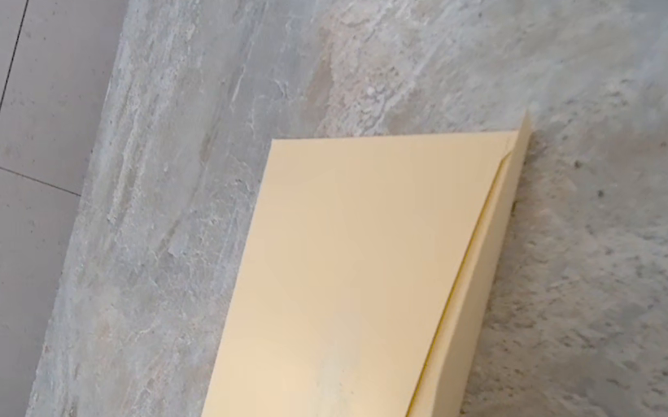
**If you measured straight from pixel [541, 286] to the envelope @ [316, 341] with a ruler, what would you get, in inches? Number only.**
2.9

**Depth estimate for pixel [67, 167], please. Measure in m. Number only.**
0.430

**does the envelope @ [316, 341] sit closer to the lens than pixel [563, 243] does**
No.

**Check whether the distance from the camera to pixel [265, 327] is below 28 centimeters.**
Yes.

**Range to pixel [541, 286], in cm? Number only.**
12.5

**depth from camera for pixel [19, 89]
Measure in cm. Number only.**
41.4

